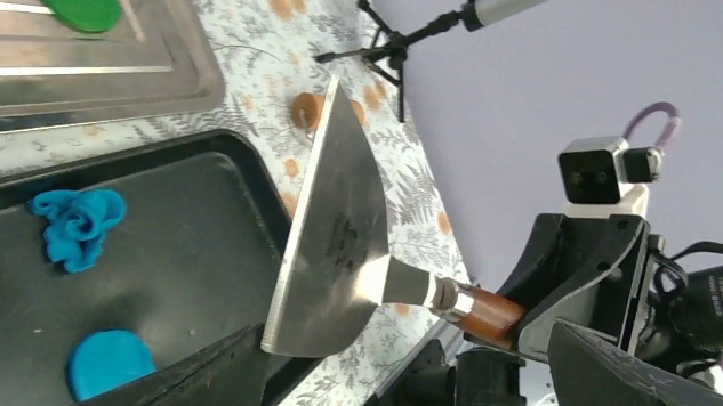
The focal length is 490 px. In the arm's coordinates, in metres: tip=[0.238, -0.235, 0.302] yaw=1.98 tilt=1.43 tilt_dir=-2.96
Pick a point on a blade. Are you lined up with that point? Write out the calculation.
Blade: pixel (328, 291)
Spot straight below the gripper: (327, 352)
Error right in the image ≈ -0.012 m
Error up in the image ≈ 0.016 m
Image right, in the arm's axes = (cos(yaw), sin(yaw)) = (cos(1.98), sin(1.98)) = (-0.398, 0.917)
Image up, in the arm's axes = (-sin(yaw), cos(yaw)) = (-0.917, -0.398)
Move = error right × image right + error up × image up = -0.012 × (-0.398, 0.917) + 0.016 × (-0.917, -0.398) = (-0.010, -0.017) m
New position = tip + move = (0.238, -0.235) + (-0.010, -0.017) = (0.228, -0.252) m
Distance to move = √((-0.010)² + (-0.017)²) = 0.01972 m
Lined up (within 0.02 m)? 0.01972 < 0.02, so yes
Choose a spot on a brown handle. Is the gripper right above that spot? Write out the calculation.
Brown handle: pixel (497, 314)
Spot straight below the gripper: (327, 352)
Error right in the image ≈ 0.095 m
Error up in the image ≈ 0.038 m
Image right, in the arm's axes = (cos(yaw), sin(yaw)) = (cos(1.98), sin(1.98)) = (-0.398, 0.917)
Image up, in the arm's axes = (-sin(yaw), cos(yaw)) = (-0.917, -0.398)
Move = error right × image right + error up × image up = 0.095 × (-0.398, 0.917) + 0.038 × (-0.917, -0.398) = (-0.073, 0.072) m
New position = tip + move = (0.238, -0.235) + (-0.073, 0.072) = (0.165, -0.163) m
Distance to move = √((-0.073)² + 0.072²) = 0.103 m
Lined up (within 0.02 m)? 0.103 ≥ 0.02, so no
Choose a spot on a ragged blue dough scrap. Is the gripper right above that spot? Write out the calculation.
Ragged blue dough scrap: pixel (82, 212)
Spot straight below the gripper: (327, 352)
Error right in the image ≈ -0.007 m
Error up in the image ≈ 0.129 m
Image right, in the arm's axes = (cos(yaw), sin(yaw)) = (cos(1.98), sin(1.98)) = (-0.398, 0.917)
Image up, in the arm's axes = (-sin(yaw), cos(yaw)) = (-0.917, -0.398)
Move = error right × image right + error up × image up = -0.007 × (-0.398, 0.917) + 0.129 × (-0.917, -0.398) = (-0.116, -0.058) m
New position = tip + move = (0.238, -0.235) + (-0.116, -0.058) = (0.122, -0.293) m
Distance to move = √((-0.116)² + (-0.058)²) = 0.130 m
Lined up (within 0.02 m)? 0.130 ≥ 0.02, so no
